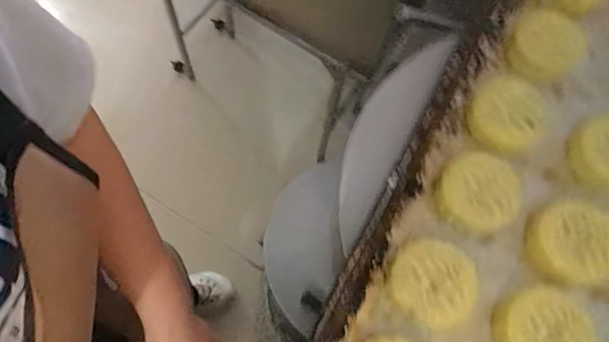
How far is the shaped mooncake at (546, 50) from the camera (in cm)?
40.6
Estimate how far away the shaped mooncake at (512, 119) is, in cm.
38.9
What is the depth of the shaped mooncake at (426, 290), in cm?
33.1
